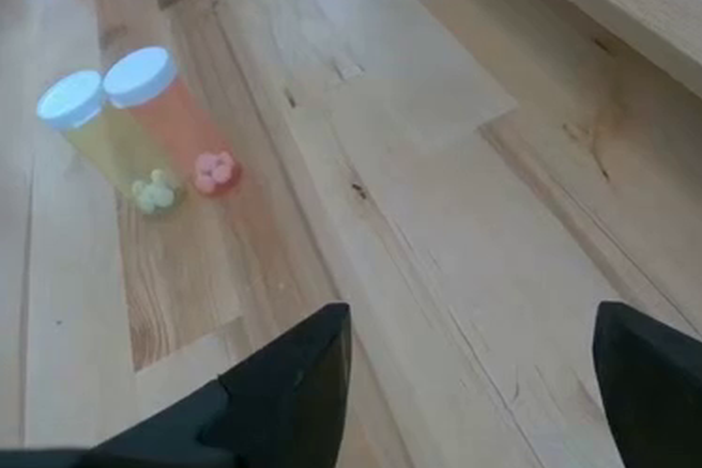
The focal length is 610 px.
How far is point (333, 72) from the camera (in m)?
0.300
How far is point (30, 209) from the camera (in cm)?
29.9
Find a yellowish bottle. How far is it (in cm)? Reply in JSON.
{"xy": [106, 136], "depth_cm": 23.8}
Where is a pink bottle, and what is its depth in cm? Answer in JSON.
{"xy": [147, 91], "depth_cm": 22.0}
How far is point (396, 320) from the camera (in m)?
0.202
